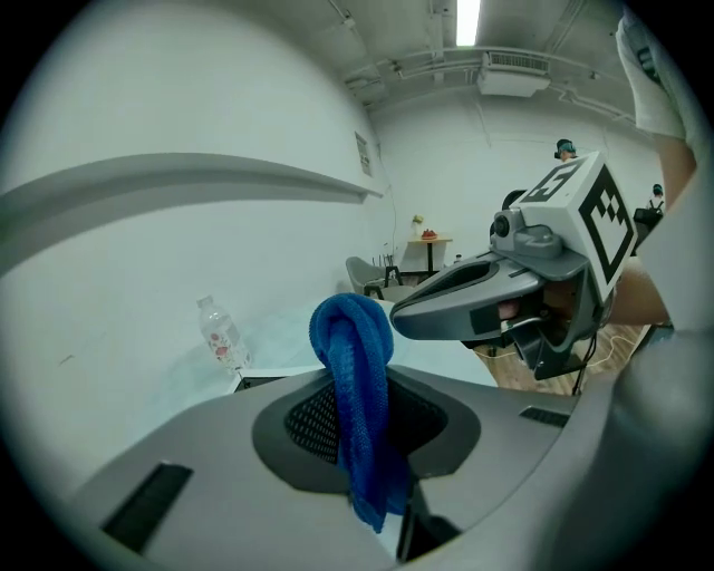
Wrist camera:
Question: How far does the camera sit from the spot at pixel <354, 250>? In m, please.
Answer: Approximately 1.903 m.

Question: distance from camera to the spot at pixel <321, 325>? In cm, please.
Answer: Approximately 10.4 cm.

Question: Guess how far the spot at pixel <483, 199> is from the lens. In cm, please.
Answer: Approximately 205.1 cm.

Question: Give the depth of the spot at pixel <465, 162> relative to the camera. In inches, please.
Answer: Approximately 76.5 in.

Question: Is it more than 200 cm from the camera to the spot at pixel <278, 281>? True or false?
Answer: False.

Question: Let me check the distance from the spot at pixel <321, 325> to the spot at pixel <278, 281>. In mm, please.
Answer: Approximately 975 mm.

